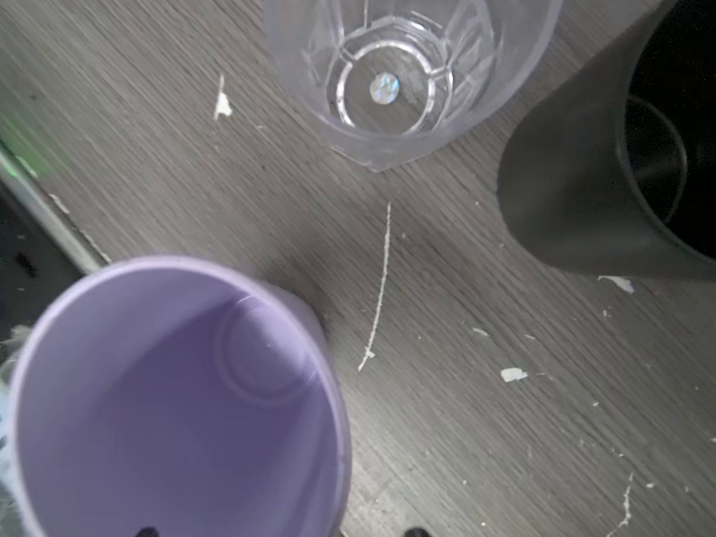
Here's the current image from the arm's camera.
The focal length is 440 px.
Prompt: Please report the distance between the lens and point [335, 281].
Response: 0.222 m

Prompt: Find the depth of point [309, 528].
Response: 0.108 m

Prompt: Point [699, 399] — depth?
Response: 0.225 m

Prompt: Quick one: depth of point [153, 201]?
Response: 0.219 m

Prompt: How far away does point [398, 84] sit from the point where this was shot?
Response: 0.218 m

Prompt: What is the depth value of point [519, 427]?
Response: 0.225 m

